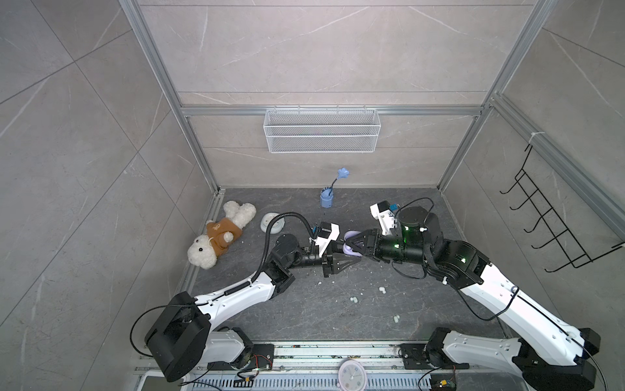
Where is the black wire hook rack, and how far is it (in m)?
(534, 198), 0.740 m
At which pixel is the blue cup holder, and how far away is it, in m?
(327, 193), 1.088 m
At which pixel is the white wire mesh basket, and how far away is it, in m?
(301, 134), 0.899 m
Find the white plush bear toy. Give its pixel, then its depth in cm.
(239, 215), 98.6 cm
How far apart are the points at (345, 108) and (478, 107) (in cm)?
52.9
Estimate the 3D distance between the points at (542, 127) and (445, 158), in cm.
41.3
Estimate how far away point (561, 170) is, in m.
0.634
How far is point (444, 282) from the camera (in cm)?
43.6
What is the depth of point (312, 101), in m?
0.923
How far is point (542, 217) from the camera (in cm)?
70.1
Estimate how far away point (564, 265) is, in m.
0.619
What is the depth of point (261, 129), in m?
0.872
